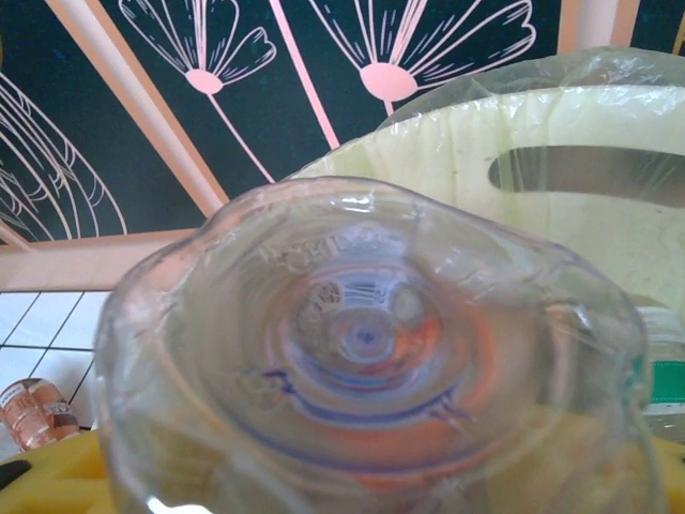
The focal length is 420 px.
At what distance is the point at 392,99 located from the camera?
0.328 metres

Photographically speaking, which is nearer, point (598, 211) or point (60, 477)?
point (60, 477)

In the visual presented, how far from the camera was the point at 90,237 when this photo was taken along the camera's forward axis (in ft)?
1.810

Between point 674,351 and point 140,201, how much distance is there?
490mm

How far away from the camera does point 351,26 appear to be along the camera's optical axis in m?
0.289

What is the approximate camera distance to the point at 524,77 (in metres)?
0.181

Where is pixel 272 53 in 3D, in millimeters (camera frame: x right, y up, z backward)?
(-52, 155, -314)

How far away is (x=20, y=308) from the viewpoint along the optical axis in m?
0.688

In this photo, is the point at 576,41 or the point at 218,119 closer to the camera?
the point at 576,41

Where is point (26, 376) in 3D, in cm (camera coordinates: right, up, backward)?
(-44.4, -16.1, -58.8)

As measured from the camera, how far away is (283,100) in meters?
0.344

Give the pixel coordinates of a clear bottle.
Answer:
[375, 354]

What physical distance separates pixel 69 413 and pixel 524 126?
0.552 meters

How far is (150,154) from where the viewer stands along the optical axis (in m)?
0.417

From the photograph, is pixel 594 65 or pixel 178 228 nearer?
pixel 594 65

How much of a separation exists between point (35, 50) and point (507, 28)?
1.208 feet

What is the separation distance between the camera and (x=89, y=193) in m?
0.480

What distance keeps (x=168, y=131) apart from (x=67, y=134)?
112 millimetres
